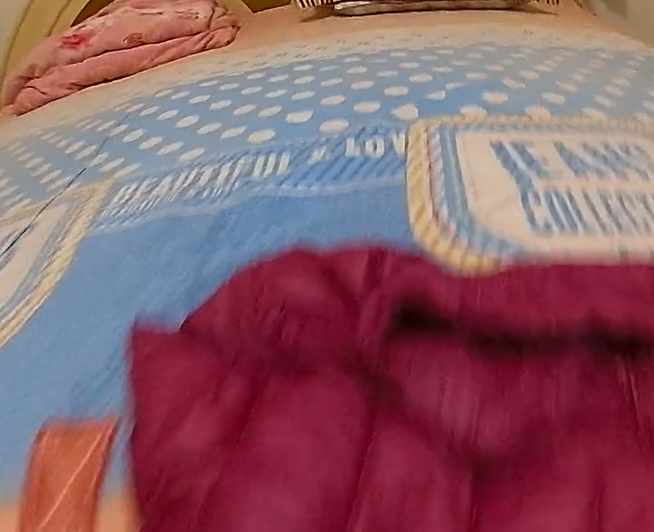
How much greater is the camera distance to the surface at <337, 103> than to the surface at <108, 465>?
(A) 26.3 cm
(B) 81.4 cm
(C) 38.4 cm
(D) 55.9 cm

C

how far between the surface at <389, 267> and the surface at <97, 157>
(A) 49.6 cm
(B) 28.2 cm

A

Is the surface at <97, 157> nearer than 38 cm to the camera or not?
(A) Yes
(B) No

B

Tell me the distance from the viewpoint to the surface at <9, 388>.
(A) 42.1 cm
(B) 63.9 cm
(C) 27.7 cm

C

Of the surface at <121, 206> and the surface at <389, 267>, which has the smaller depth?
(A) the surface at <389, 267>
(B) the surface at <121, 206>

A

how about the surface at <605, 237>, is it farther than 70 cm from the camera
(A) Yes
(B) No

B

